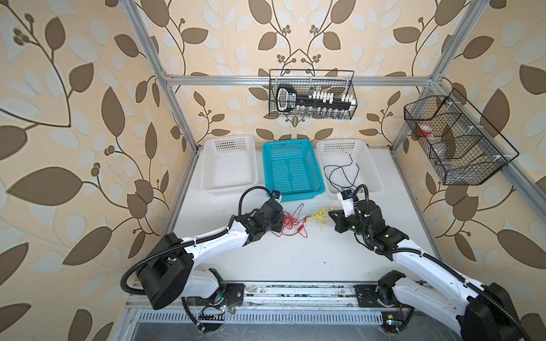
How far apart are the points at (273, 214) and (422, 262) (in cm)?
41.0
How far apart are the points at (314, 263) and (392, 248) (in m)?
0.348
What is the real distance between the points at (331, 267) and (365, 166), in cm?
52.4
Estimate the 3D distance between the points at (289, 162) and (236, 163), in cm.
29.1
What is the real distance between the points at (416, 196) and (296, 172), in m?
0.620
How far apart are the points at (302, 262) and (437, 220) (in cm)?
63.9
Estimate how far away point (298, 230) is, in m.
0.878
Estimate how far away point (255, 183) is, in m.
0.948
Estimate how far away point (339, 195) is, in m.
0.748
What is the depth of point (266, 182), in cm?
94.7
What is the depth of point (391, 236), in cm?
59.5
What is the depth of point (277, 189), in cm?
104.7
